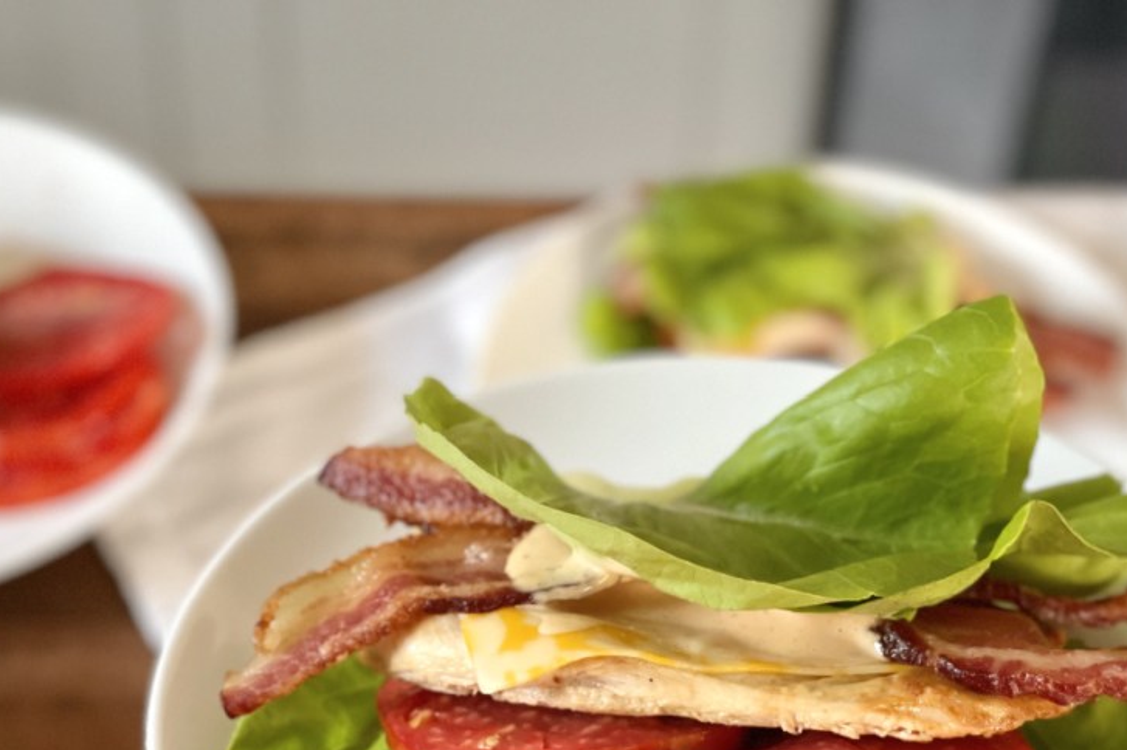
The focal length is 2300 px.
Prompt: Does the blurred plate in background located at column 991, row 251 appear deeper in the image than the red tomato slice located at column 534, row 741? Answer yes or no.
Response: Yes

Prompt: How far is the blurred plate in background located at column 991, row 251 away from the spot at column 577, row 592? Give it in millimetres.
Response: Roughly 392 mm in a straight line.

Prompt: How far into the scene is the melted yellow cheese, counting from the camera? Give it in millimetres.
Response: The camera is 434 mm from the melted yellow cheese.

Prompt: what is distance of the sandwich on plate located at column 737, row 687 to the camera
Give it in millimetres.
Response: Close to 424 mm.

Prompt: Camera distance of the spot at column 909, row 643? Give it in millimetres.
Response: It's roughly 427 mm from the lens.

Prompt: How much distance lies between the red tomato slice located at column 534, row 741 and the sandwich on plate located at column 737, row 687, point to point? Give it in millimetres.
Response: 40 mm or so.

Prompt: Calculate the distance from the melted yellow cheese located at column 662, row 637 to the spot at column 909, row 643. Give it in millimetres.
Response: It's about 46 mm.

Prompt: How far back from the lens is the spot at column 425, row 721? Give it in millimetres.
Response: About 444 mm.

